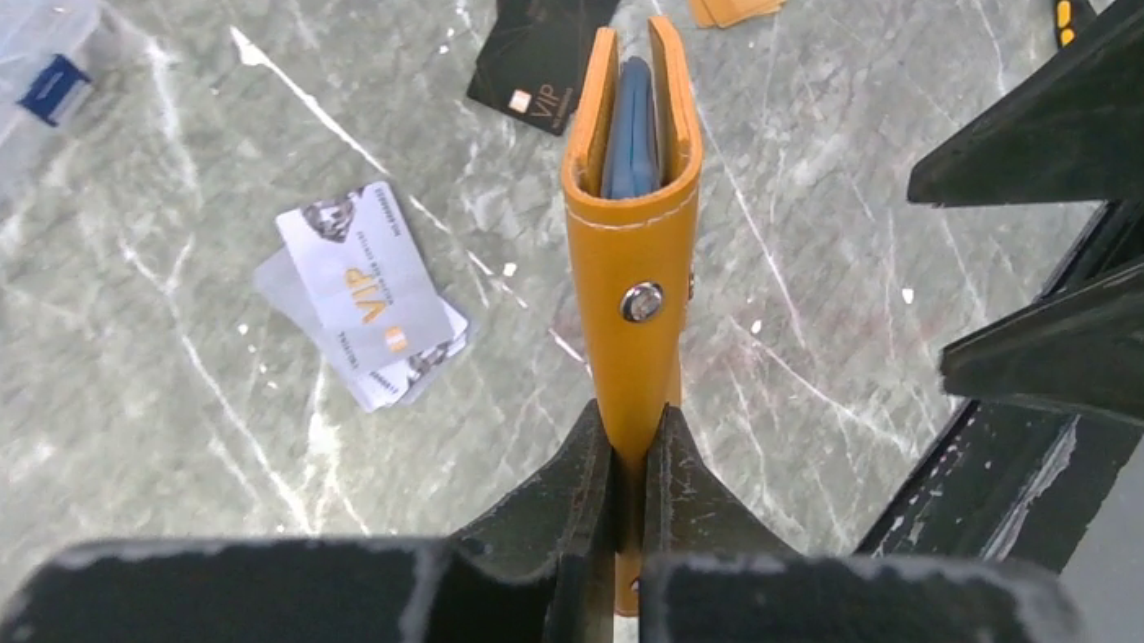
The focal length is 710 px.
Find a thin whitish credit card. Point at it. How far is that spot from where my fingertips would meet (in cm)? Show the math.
Where the fingertips would meet: pixel (641, 417), depth ~ 14.9 cm
Thin whitish credit card: pixel (348, 240), depth ~ 34.0 cm
Ahead = object depth - fingertip depth = 34.0 - 14.9 = 19.1 cm
Right of the fingertips ~ -15.0 cm
Down from the fingertips ~ -6.3 cm
Straight-line distance = sqrt(ahead**2 + right**2 + down**2) = sqrt(19.1**2 + (-15.0)**2 + (-6.3)**2) = 25.1 cm
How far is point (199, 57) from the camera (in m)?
0.336
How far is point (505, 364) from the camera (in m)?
0.365
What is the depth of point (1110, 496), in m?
0.472
